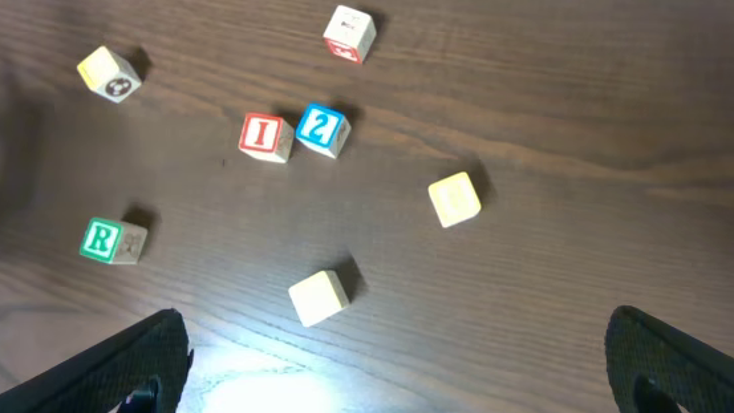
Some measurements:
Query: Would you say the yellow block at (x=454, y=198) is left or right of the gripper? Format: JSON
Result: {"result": "right"}
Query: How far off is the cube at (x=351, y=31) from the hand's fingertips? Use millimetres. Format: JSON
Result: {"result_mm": 292}
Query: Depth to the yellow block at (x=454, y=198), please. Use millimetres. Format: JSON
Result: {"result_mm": 305}
